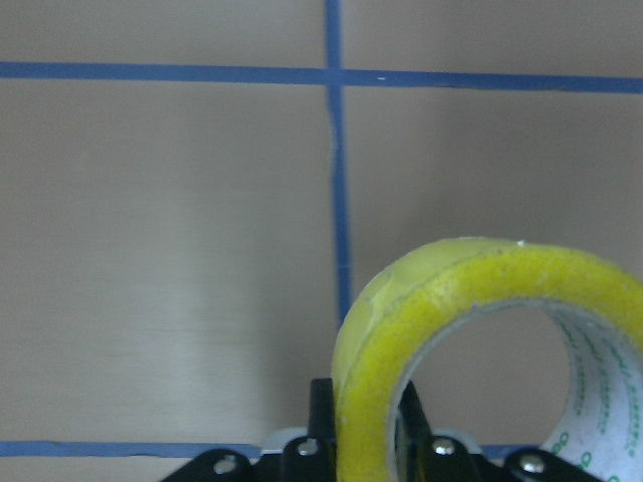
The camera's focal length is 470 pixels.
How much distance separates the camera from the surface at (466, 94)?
29.6 cm
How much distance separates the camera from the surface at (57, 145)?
29.6 cm
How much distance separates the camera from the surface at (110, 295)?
30.3 cm
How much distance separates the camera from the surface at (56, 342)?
30.5 cm
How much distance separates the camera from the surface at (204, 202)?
30.0 cm
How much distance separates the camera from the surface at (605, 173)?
30.1 cm
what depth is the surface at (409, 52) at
29.4 cm
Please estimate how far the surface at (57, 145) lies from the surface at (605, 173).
35.2 cm
